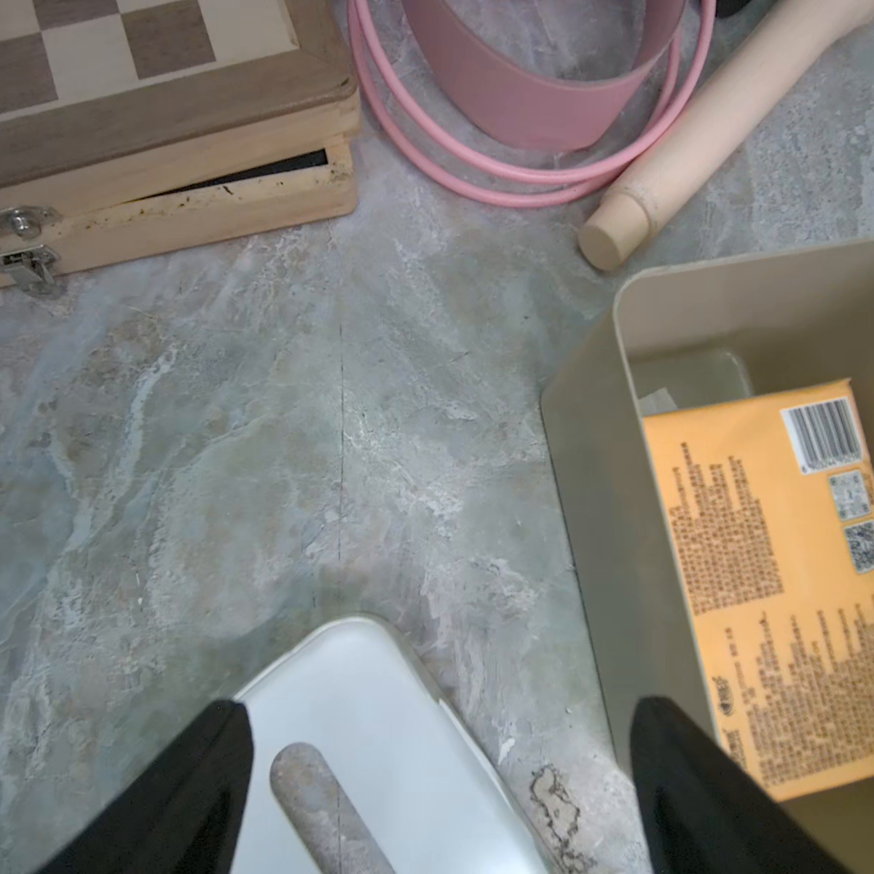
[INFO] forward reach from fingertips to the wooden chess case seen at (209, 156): 17 centimeters
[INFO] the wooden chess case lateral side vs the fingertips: left
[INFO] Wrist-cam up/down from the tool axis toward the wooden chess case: up
